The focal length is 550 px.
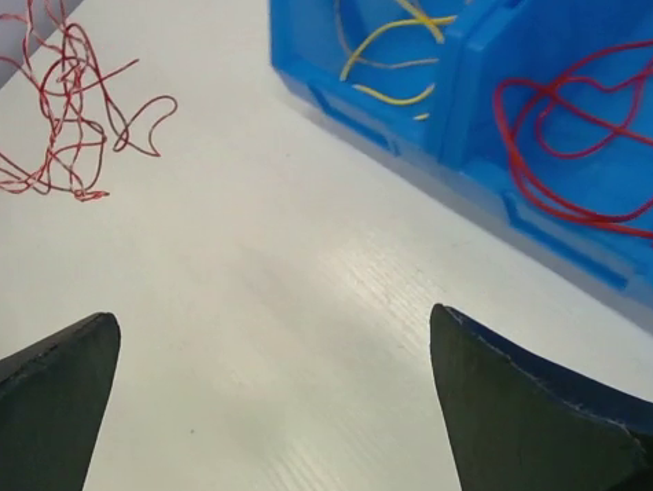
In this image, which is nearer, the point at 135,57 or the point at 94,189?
the point at 94,189

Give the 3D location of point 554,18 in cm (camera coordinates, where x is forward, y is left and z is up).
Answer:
(28.2, -11.5, 11.5)

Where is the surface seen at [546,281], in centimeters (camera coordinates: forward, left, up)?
(31.2, -12.3, -2.0)

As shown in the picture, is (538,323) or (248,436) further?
(248,436)

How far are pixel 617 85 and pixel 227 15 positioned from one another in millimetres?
344

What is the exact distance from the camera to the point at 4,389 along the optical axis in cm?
8.7

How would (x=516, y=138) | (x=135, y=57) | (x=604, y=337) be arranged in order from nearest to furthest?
(x=604, y=337), (x=516, y=138), (x=135, y=57)

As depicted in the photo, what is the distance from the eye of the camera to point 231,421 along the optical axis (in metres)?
0.347

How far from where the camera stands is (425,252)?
34.5 centimetres

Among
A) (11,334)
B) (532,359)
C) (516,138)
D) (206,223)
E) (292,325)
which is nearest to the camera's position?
(532,359)

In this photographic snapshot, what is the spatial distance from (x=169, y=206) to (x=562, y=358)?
12.12 inches

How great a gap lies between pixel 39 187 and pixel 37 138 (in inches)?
2.67

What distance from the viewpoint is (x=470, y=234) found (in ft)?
1.111

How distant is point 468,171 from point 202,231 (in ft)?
0.697

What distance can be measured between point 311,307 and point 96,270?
0.667 feet

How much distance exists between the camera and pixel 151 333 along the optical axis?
398 mm

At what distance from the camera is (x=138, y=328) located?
1.329ft

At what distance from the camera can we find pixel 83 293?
0.440 meters

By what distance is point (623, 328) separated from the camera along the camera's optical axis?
28.9cm

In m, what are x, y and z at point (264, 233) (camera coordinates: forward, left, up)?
(0.396, 0.046, 0.009)

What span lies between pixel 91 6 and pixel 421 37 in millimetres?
420

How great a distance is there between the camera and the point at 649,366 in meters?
0.278
